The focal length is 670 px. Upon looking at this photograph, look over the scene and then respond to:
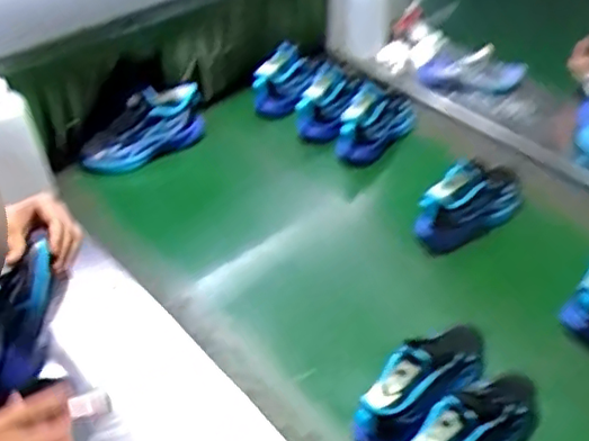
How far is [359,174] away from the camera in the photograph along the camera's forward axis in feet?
4.707

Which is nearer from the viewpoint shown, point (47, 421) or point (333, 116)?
point (47, 421)

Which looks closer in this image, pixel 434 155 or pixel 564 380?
pixel 564 380

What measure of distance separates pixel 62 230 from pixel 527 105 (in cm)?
105.5

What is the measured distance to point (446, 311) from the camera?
50.91 inches

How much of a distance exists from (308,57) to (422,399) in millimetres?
1033

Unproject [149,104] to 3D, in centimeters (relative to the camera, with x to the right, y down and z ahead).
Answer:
(-33.6, -27.0, 156.0)

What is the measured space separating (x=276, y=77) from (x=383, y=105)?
321 millimetres

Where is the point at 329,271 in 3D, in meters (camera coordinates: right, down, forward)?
(0.070, 0.103, 1.341)

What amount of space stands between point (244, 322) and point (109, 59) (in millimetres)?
621

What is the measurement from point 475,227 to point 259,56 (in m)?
0.754

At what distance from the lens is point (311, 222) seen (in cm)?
140.1

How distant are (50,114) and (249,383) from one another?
634 mm

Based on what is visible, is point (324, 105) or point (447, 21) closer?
point (324, 105)

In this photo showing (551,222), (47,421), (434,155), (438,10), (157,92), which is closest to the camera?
(47,421)

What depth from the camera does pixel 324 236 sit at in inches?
54.52

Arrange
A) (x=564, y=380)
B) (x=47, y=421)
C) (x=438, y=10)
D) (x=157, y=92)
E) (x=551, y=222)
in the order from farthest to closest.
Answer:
(x=438, y=10)
(x=157, y=92)
(x=551, y=222)
(x=564, y=380)
(x=47, y=421)

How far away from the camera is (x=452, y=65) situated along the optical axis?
1597 mm

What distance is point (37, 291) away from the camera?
34.98 inches

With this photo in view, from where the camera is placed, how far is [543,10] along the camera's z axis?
170.4 cm

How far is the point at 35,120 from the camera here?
1.289 metres

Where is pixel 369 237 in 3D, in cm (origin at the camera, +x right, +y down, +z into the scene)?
(15.4, 3.5, 135.7)

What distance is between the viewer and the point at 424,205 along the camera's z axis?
3.782ft
